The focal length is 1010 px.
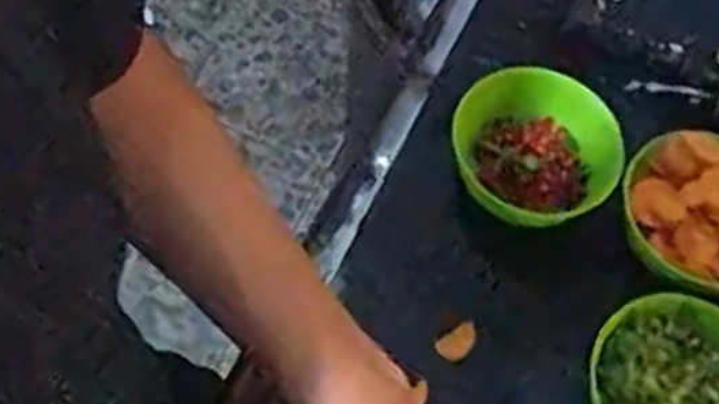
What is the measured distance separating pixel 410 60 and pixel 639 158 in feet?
0.61

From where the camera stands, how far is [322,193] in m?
0.69

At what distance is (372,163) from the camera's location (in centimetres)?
69.2

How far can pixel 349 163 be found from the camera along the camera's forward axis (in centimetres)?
69.8

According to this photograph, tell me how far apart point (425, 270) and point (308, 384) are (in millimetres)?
227

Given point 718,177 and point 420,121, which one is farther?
point 420,121

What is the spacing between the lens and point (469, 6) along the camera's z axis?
0.76 m

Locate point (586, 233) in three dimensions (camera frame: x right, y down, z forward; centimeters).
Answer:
(14.7, 2.0, 64.8)

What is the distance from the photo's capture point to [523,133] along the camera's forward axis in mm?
678

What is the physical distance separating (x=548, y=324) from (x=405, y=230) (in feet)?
0.37

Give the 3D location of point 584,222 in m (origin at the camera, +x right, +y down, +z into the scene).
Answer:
(0.146, 0.013, 0.648)

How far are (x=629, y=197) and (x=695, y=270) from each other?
0.06 metres

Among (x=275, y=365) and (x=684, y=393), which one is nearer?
(x=275, y=365)

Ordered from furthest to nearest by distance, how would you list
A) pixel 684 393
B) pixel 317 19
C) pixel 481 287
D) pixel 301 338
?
pixel 317 19 > pixel 481 287 > pixel 684 393 > pixel 301 338

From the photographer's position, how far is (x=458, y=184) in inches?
27.00

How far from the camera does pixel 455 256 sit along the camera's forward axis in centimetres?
66.8

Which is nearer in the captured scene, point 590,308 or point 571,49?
point 590,308

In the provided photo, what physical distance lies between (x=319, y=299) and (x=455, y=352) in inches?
7.56

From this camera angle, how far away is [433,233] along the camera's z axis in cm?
67.7

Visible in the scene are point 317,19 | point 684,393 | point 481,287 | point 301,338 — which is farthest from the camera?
point 317,19

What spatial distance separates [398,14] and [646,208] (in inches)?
9.79

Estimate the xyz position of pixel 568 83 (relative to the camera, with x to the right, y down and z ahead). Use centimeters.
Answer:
(14.0, -7.9, 66.5)

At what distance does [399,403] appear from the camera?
46.0 cm
